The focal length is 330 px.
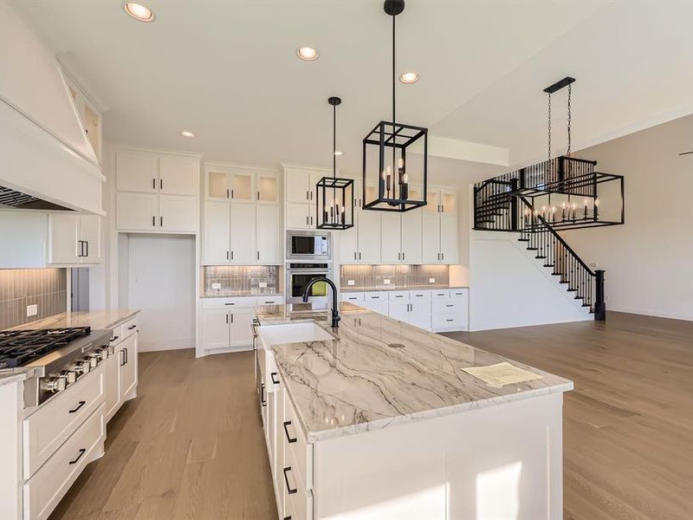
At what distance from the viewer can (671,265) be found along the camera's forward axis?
24.0 feet

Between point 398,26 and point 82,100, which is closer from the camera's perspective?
point 398,26

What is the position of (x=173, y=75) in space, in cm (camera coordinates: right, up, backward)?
(-146, 156, -285)

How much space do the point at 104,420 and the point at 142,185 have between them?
10.8 feet

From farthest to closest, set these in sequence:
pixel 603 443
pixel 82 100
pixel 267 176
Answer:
pixel 267 176
pixel 82 100
pixel 603 443

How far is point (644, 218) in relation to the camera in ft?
25.8

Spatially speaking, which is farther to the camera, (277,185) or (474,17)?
(277,185)

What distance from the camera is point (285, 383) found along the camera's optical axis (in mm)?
1392

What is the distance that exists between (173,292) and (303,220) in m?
2.35

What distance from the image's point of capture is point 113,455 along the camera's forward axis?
2.48 m

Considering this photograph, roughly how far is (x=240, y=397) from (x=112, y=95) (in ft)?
10.5

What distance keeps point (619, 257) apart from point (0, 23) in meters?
11.3

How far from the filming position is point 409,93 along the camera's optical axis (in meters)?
3.09

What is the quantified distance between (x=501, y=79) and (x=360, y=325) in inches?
102

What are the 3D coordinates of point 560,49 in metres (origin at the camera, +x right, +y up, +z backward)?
(1.69, 1.65, -2.51)

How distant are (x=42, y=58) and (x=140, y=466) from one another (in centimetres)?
280

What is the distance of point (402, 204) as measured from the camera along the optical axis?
6.93 feet

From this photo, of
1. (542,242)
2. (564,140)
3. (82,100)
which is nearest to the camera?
(82,100)

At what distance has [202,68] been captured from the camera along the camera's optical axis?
9.00 feet

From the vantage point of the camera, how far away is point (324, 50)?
2.48 meters

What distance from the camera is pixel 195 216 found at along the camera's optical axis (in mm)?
4909

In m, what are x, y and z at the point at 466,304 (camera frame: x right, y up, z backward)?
(2.35, -0.87, -6.29)
